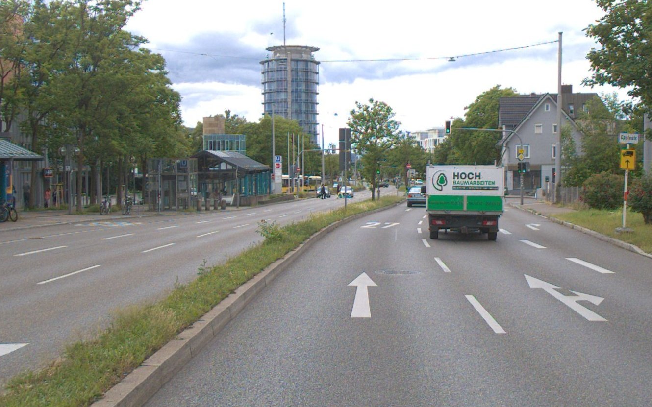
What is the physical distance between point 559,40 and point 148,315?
2014 inches

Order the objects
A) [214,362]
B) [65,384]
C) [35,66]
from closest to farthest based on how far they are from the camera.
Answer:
[65,384], [214,362], [35,66]

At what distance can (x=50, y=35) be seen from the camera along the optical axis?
53.9 meters

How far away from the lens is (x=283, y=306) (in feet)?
33.3

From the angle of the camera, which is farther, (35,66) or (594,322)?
(35,66)

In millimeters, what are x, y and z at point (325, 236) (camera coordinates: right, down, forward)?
(-11, 944, 23582)

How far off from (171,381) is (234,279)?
15.8ft

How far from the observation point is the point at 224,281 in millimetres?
10278

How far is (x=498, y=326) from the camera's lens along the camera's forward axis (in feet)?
28.5

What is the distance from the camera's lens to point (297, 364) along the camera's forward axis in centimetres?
700

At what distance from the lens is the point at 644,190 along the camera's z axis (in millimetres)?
26551

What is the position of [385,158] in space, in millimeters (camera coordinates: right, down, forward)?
(4737, -3433, 62917)

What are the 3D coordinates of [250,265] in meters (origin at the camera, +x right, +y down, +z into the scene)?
(-1.19, 0.94, 12.72)

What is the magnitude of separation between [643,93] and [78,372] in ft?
70.2

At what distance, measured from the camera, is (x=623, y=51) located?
22483mm

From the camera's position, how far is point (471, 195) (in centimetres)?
2164

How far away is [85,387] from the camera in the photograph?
17.4 feet

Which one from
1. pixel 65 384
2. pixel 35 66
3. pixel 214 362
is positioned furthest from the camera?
pixel 35 66

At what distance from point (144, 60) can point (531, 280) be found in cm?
4637

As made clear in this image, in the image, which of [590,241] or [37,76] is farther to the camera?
[37,76]

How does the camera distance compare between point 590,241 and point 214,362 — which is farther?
point 590,241

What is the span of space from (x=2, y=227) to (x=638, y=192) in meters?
25.8

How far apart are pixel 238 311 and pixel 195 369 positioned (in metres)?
2.55
